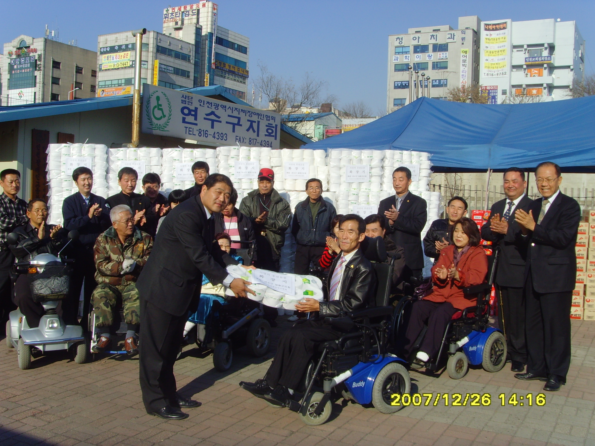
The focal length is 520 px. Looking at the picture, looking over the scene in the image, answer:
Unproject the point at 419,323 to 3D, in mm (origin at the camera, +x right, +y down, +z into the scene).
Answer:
(1152, 952, 4906)

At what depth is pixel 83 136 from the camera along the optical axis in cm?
1050

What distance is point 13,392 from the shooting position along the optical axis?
4.47 meters

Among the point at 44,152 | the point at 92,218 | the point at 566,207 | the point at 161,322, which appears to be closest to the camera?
the point at 161,322

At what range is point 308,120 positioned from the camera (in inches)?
1394

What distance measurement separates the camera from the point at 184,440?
363 centimetres

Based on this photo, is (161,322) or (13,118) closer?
(161,322)

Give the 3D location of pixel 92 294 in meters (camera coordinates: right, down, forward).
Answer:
(-2.08, 0.73, 5.28)

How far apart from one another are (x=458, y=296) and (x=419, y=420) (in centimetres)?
150

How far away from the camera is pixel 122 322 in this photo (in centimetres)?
529

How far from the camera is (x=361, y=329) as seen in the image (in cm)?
418

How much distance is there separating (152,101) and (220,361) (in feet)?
23.7

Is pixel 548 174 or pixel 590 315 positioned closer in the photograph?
pixel 548 174

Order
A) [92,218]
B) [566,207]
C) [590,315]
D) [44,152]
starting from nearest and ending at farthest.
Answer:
[566,207] → [92,218] → [590,315] → [44,152]

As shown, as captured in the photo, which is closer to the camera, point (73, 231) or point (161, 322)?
point (161, 322)

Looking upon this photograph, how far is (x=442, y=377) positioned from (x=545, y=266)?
1.45 meters

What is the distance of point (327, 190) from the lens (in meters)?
7.86

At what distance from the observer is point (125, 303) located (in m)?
5.20

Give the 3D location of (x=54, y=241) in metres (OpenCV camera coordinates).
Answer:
(-2.64, 0.20, 5.67)

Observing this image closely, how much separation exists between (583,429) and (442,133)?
264 inches

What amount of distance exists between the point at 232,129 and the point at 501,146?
636cm

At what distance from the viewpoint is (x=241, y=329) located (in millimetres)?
5523

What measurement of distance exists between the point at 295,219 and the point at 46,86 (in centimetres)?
7334
